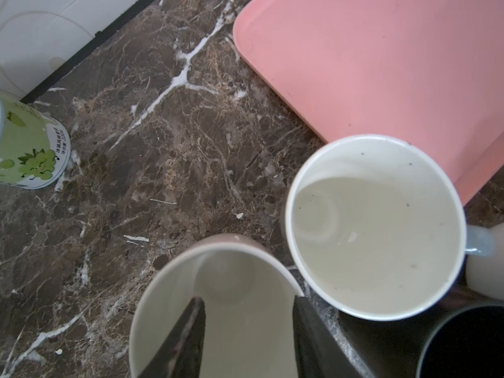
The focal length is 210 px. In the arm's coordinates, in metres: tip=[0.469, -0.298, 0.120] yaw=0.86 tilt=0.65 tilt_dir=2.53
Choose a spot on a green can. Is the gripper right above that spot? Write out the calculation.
Green can: at (15, 141)
Going straight down, the gripper lands at: (256, 268)
Gap right in the image ~ -0.195 m
Gap up in the image ~ 0.103 m
Image right, in the arm's axes = (cos(yaw), sin(yaw)) = (cos(0.86), sin(0.86)) = (0.652, 0.758)
Image up, in the arm's axes = (-sin(yaw), cos(yaw)) = (-0.758, 0.652)
Move = gap right * image right + gap up * image up = -0.195 * (0.652, 0.758) + 0.103 * (-0.758, 0.652) = (-0.205, -0.081) m
Goal = tip + move = (0.469, -0.298) + (-0.205, -0.081) = (0.264, -0.379) m
Length of the move = sqrt((-0.205)**2 + (-0.081)**2) = 0.220 m
Lined up (within 0.02 m)? 0.220 >= 0.02, so no
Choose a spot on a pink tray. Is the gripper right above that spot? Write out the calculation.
Pink tray: at (407, 81)
Going straight down, the gripper lands at: (256, 268)
Gap right in the image ~ 0.152 m
Gap up in the image ~ 0.165 m
Image right, in the arm's axes = (cos(yaw), sin(yaw)) = (cos(0.86), sin(0.86)) = (0.652, 0.758)
Image up, in the arm's axes = (-sin(yaw), cos(yaw)) = (-0.758, 0.652)
Move = gap right * image right + gap up * image up = 0.152 * (0.652, 0.758) + 0.165 * (-0.758, 0.652) = (-0.026, 0.223) m
Goal = tip + move = (0.469, -0.298) + (-0.026, 0.223) = (0.443, -0.075) m
Length of the move = sqrt((-0.026)**2 + 0.223**2) = 0.225 m
Lined up (within 0.02 m)? 0.225 >= 0.02, so no
